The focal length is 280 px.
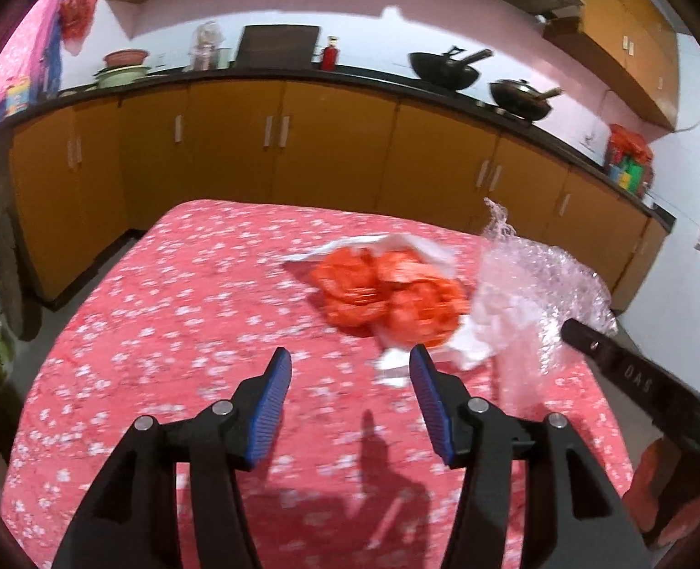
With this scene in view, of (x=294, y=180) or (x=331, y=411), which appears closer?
(x=331, y=411)

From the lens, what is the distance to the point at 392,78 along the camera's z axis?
1112 mm

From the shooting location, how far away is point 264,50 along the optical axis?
98.7cm

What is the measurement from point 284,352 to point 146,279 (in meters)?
0.217

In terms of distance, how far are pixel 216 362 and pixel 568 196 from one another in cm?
131.2

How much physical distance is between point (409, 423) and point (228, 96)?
1.032 m

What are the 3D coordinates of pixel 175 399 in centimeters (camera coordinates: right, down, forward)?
(-11.5, 7.6, 14.8)

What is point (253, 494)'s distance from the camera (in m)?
0.115

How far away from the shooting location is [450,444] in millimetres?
62

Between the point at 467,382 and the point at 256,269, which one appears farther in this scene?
the point at 256,269

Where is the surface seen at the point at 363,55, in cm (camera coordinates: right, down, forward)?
(6.3, -113.7, 105.5)

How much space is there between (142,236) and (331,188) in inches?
38.31

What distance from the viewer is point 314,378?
18.9cm

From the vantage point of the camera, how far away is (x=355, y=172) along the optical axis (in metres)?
0.908

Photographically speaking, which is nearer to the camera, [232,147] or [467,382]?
[467,382]

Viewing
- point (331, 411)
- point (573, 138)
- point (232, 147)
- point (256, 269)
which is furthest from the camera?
point (573, 138)

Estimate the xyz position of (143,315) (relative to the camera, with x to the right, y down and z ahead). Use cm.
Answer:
(-18.1, 2.7, 19.6)

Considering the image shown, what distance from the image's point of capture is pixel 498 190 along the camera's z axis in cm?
91.0

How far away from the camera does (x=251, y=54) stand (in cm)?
99.1

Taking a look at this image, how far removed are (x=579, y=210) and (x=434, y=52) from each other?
1.038m

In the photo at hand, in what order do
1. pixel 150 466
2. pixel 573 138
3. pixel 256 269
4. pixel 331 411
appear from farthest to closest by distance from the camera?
pixel 573 138 → pixel 256 269 → pixel 331 411 → pixel 150 466

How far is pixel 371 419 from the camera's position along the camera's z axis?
170 millimetres

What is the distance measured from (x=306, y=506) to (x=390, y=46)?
63.06 inches
